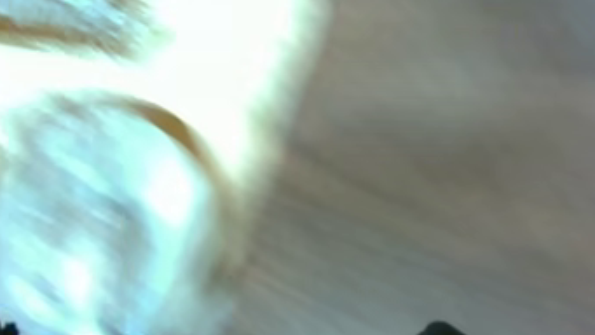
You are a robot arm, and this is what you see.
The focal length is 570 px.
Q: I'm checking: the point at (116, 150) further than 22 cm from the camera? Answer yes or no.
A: no
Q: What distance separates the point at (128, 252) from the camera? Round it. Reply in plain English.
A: The distance between the camera and the point at (128, 252) comes out to 18 cm.
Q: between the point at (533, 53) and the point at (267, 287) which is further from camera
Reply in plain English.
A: In terms of distance to the camera, between the point at (533, 53) and the point at (267, 287) the larger belongs to the point at (267, 287).
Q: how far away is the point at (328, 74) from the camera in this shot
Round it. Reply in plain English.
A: The range from the camera to the point at (328, 74) is 18 cm.
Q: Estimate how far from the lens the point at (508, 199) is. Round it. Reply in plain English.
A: The camera sees the point at (508, 199) at a depth of 17 cm.
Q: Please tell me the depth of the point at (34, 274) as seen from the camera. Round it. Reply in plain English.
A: The range from the camera to the point at (34, 274) is 18 cm.
